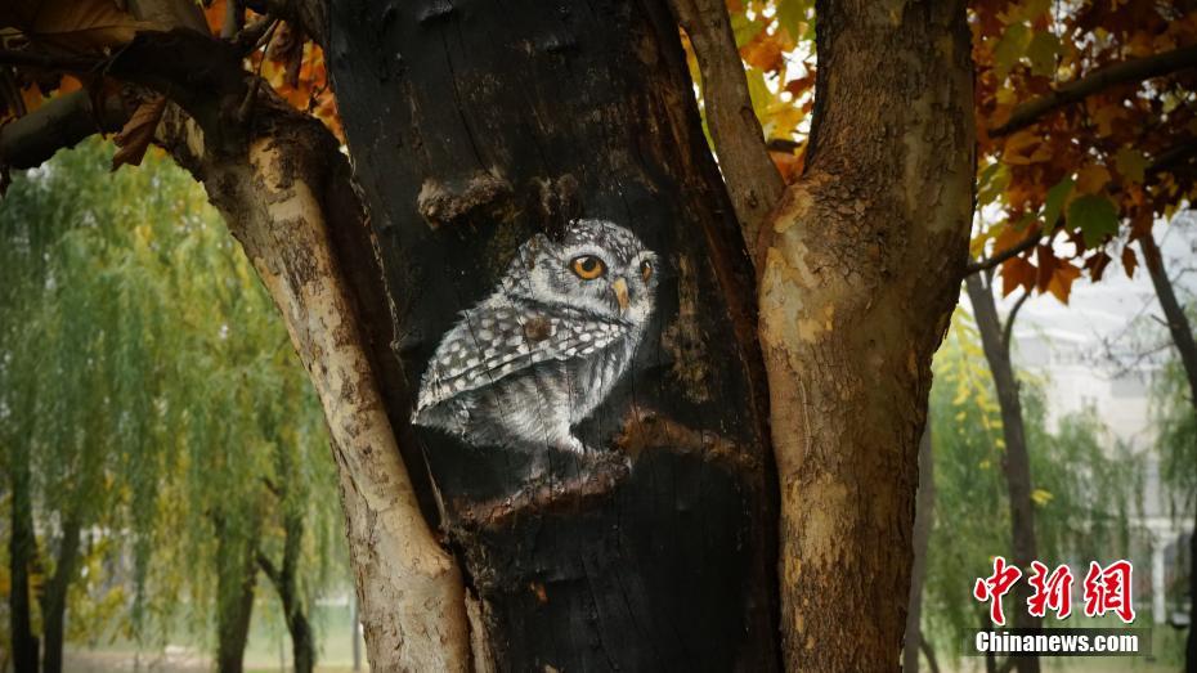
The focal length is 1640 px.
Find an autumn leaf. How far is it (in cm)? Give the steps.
Location: (138, 133)
Edge pixels: (116, 169), (160, 95)
Span in the image = √((160 - 116)² + (169 - 95)²) = 86 px
True span ≈ 8.0 cm
Distance = focal length · true span / span in the image = 1640 · 8.0 / 86 = 152.6 cm
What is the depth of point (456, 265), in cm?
143.6
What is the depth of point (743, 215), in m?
1.568
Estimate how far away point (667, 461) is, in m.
1.401
